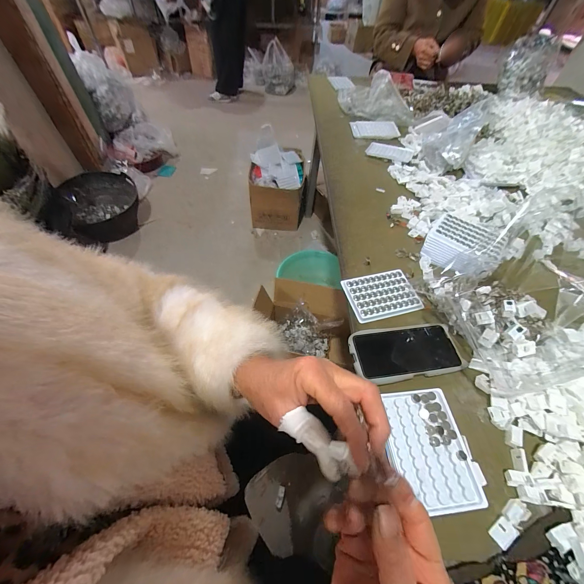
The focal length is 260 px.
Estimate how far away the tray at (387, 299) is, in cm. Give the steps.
Opposite edges: (349, 303), (413, 288)
Real span ≈ 12.3 cm
Span in pixels = √((413 − 349)² + (303 − 288)²) = 66 px
Depth = focal length × real span / span in pixels = 260 × 12.3 / 66 = 48.5 cm
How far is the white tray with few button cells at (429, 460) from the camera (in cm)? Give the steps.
Opposite edges: (399, 391), (458, 513)
Real span ≈ 17.0 cm
Span in pixels = √((458 − 399)² + (513 − 391)²) = 136 px
Depth = focal length × real span / span in pixels = 260 × 17.0 / 136 = 32.5 cm
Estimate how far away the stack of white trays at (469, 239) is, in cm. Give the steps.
Opposite edges: (425, 236), (501, 259)
Real span ≈ 15.8 cm
Span in pixels = √((501 − 425)² + (259 − 236)²) = 79 px
Depth = focal length × real span / span in pixels = 260 × 15.8 / 79 = 52.0 cm
